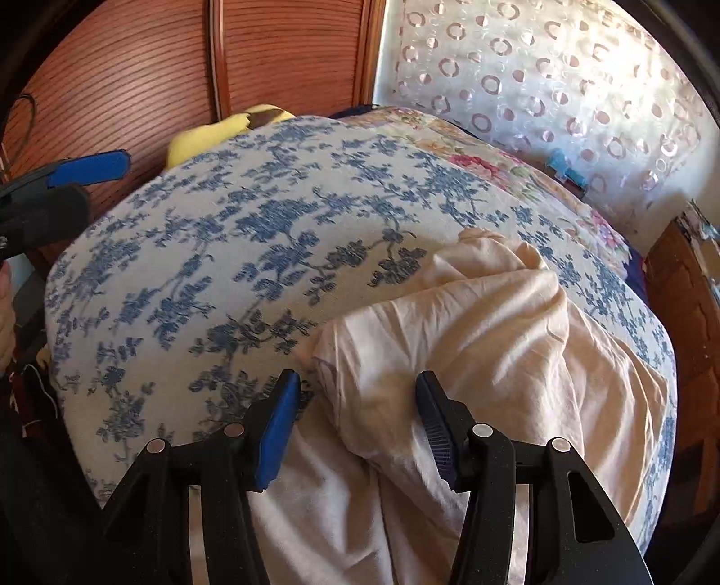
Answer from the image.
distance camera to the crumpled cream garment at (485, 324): 0.11 meters
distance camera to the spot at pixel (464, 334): 0.11 meters
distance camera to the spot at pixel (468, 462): 0.06 meters
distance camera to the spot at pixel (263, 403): 0.09 meters
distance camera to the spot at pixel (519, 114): 1.24 meters
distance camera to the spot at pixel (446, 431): 0.07 meters
